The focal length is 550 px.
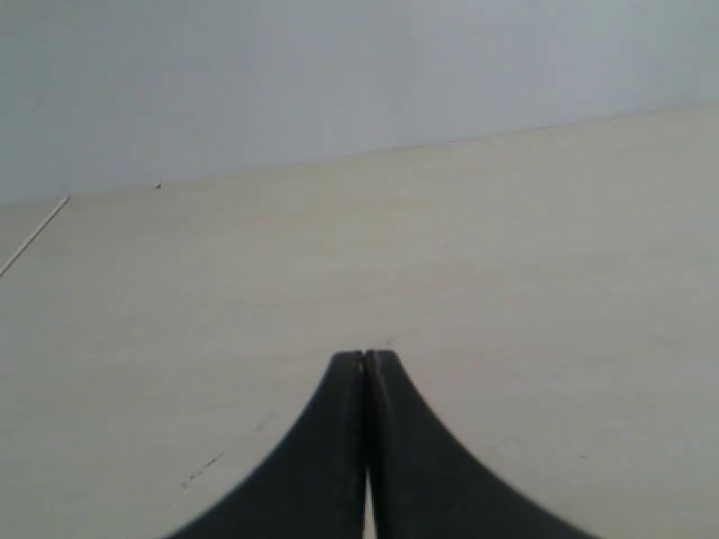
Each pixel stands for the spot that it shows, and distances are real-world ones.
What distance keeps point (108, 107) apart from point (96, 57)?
55 millimetres

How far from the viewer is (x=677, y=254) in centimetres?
43.3

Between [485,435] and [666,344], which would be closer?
[485,435]

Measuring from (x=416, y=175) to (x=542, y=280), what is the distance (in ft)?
0.740

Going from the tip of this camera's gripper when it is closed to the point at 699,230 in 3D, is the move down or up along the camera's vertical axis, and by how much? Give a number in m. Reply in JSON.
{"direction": "up", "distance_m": 0.043}

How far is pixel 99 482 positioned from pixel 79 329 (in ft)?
0.543

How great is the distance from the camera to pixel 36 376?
419 millimetres

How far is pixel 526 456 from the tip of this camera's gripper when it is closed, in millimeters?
225

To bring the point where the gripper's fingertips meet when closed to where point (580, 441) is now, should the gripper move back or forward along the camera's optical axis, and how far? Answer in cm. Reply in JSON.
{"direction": "forward", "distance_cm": 19.0}

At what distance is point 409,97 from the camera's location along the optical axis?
64.5 centimetres

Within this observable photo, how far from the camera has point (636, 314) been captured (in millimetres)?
385

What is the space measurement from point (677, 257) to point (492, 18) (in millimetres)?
325

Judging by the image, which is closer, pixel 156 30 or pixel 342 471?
pixel 342 471

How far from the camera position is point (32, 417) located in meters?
0.384

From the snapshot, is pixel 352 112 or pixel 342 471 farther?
pixel 352 112

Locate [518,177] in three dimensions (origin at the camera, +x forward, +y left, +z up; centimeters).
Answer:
(57.8, -16.8, 6.9)

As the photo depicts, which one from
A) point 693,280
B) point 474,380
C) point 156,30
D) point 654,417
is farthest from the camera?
point 156,30

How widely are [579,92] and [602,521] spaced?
20.26 inches

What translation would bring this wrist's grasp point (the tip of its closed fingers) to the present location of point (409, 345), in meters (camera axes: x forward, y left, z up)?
(0.271, -0.035, -0.039)

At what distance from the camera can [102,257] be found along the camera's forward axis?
55.7 cm

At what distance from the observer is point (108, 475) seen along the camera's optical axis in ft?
1.101

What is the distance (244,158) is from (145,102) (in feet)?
0.410

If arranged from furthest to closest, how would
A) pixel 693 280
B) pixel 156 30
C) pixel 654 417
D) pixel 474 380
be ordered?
pixel 156 30 > pixel 693 280 > pixel 474 380 > pixel 654 417

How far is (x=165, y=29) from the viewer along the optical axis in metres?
0.589

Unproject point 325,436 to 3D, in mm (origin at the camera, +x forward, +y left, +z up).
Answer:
(82, 5, -28)

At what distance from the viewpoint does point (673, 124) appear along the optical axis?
630 mm

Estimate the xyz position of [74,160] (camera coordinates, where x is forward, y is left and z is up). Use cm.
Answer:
(66.7, 33.8, 10.1)
